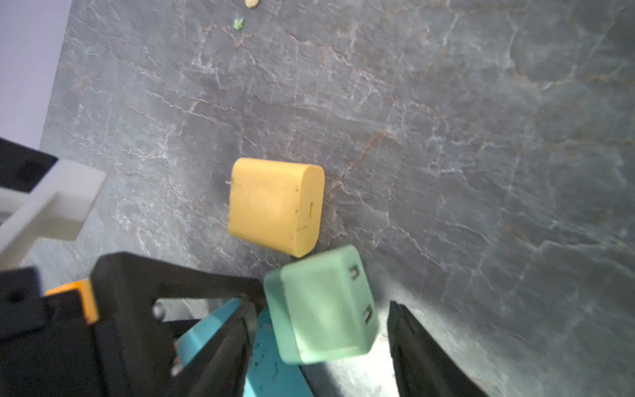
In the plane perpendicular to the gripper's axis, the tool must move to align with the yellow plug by 1.9 cm to the left and 3.9 cm up.
